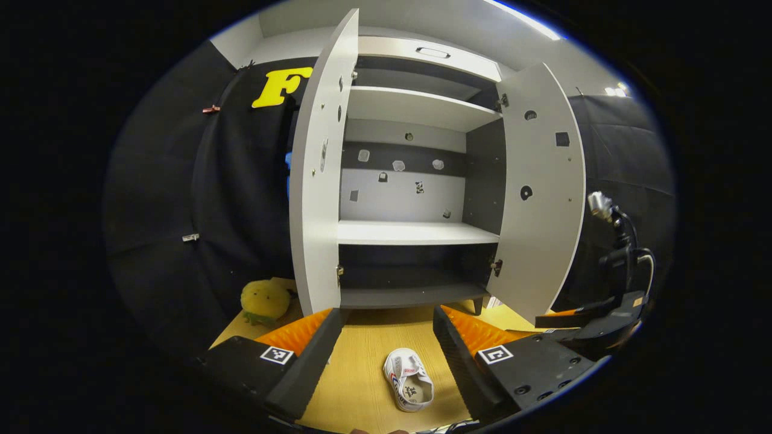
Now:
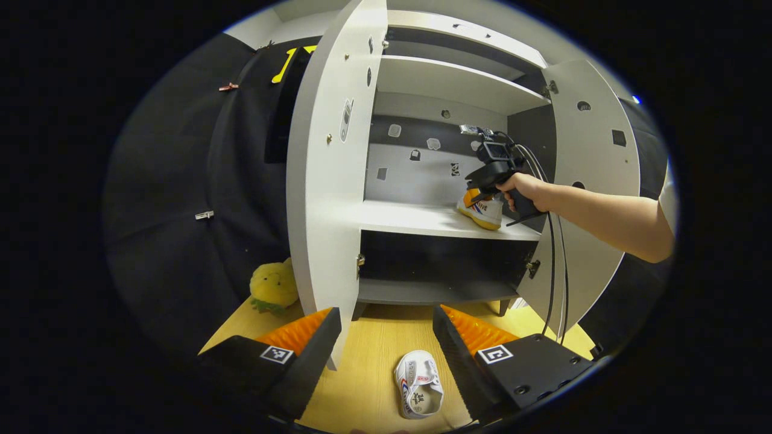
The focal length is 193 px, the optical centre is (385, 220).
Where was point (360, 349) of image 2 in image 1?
[349, 352]
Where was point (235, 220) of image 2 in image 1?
[219, 243]
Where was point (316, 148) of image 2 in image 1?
[308, 181]
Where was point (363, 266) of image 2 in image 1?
[342, 276]
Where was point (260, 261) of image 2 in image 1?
[247, 280]
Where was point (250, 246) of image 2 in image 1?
[235, 267]
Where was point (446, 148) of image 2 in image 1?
[410, 169]
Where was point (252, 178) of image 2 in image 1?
[235, 201]
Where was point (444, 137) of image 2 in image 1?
[408, 158]
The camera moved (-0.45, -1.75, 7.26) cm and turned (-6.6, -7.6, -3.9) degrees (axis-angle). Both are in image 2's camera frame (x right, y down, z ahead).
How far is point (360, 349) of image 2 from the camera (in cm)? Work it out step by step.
In image 1: (349, 352)
Lens distortion: too large to triangulate
Estimated depth ~ 37.5 cm
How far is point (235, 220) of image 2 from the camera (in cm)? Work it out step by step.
In image 1: (219, 243)
Lens distortion: too large to triangulate
Estimated depth ~ 67.5 cm
